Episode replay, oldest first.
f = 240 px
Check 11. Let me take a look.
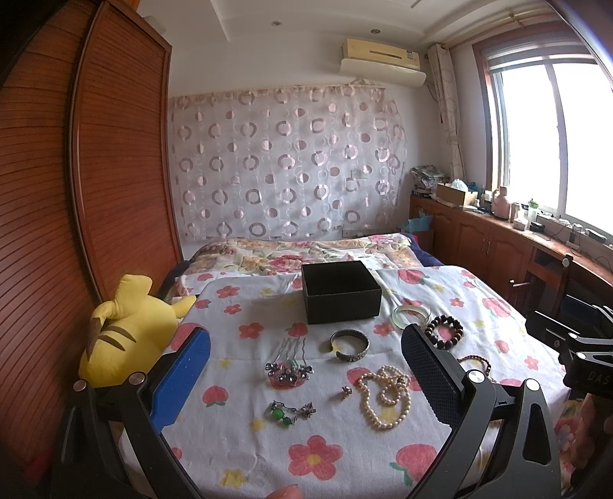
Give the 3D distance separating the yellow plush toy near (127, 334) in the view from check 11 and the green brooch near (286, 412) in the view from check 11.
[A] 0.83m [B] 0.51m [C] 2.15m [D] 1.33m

B

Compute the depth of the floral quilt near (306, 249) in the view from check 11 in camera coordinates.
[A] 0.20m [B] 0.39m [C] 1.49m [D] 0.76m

C

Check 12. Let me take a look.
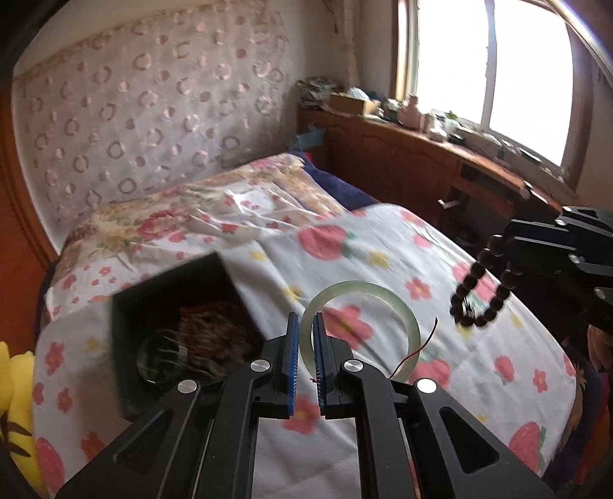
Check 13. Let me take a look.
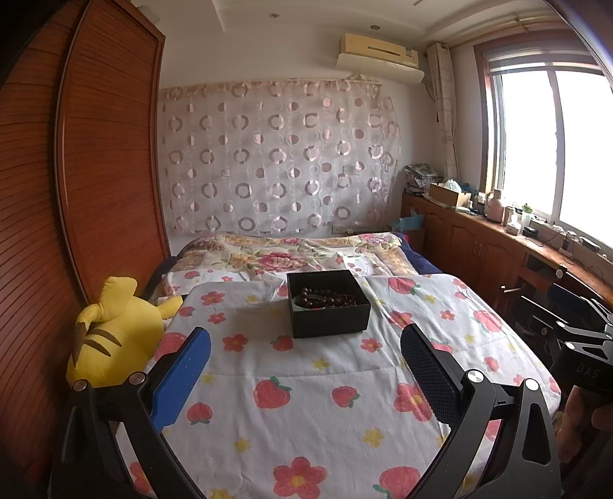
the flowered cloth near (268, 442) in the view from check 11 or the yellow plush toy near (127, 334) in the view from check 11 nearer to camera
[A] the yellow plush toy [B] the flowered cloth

B

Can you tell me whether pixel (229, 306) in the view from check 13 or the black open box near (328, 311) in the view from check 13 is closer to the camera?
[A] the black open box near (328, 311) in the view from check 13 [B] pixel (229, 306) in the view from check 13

A

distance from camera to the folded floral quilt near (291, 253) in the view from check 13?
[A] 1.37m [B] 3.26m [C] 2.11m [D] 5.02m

A

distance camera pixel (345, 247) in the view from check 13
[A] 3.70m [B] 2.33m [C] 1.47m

C

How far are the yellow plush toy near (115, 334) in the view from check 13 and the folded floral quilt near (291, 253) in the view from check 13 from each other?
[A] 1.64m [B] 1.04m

B

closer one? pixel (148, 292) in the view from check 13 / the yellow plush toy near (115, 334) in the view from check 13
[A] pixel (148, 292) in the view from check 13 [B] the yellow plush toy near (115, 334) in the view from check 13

B

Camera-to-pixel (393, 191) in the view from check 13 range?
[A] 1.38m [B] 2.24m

B

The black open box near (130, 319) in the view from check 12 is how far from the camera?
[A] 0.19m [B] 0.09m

A

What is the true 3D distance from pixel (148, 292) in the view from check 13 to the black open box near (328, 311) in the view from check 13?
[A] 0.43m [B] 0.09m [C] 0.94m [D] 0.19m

C

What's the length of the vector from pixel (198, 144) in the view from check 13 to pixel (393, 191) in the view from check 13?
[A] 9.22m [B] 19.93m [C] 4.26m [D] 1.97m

D

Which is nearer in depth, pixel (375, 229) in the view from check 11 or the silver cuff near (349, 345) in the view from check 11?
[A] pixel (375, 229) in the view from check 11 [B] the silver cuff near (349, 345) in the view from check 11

B

